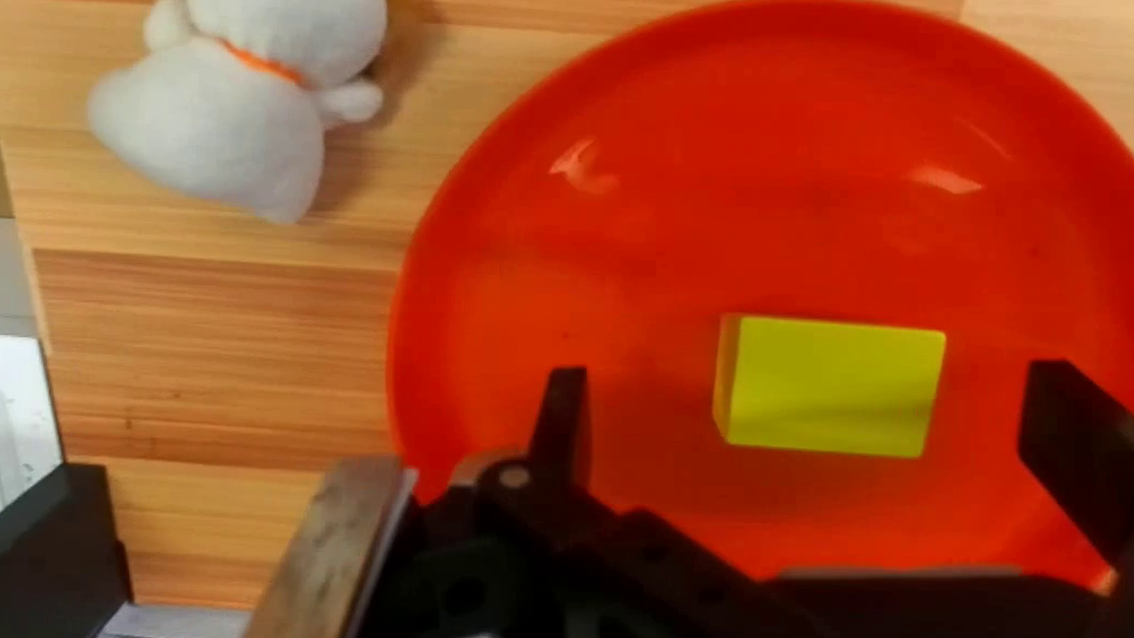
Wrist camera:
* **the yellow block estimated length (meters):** 0.056
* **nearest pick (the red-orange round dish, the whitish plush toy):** whitish plush toy
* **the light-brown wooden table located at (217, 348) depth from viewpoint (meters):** 0.218
